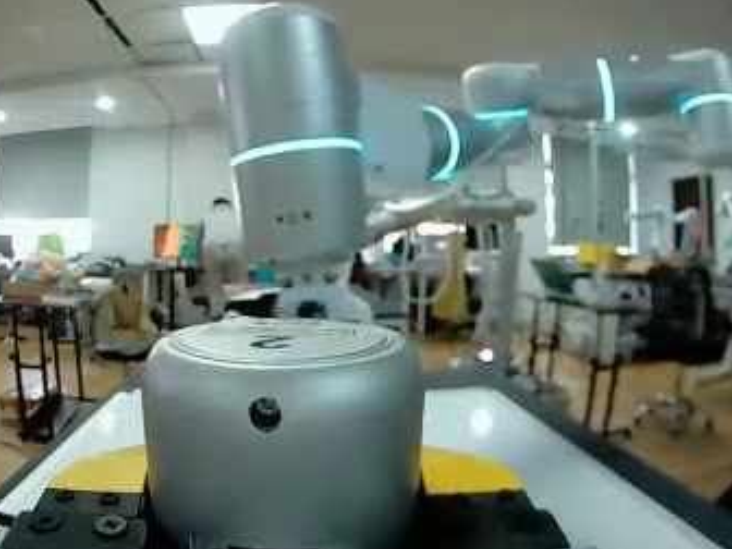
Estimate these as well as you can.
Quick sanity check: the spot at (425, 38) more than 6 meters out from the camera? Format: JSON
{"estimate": false}

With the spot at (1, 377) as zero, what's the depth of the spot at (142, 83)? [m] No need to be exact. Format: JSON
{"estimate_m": 1.1}

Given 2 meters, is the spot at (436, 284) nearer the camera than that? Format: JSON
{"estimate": false}

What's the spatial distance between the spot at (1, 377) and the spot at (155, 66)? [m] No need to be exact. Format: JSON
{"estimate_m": 3.0}

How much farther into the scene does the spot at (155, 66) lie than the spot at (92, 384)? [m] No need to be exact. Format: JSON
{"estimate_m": 0.9}

